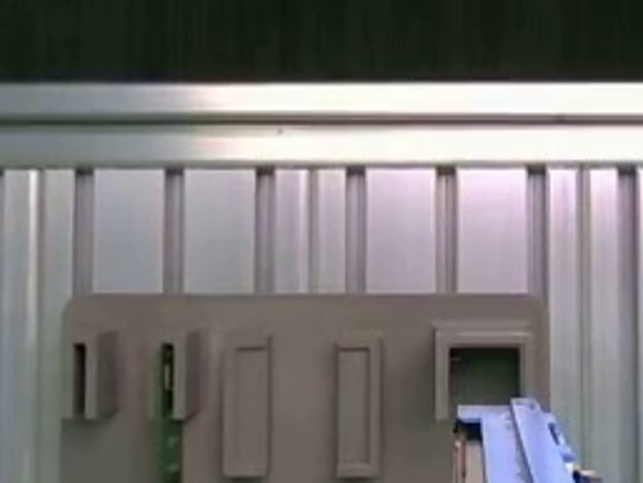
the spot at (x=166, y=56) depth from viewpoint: 128.2 centimeters.
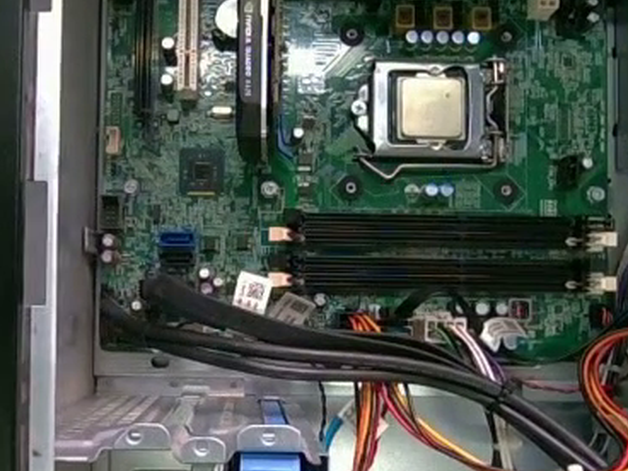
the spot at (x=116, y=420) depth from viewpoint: 21.9 centimeters.
